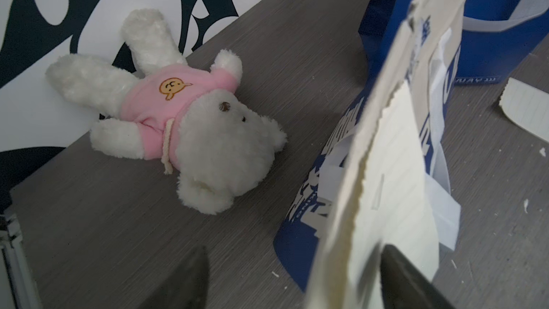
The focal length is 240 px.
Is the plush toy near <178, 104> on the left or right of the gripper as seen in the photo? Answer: Left
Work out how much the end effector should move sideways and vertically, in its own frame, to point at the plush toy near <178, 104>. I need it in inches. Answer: 5.2in to the left, 0.9in down
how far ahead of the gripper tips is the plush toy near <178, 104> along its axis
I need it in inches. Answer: 8.0in
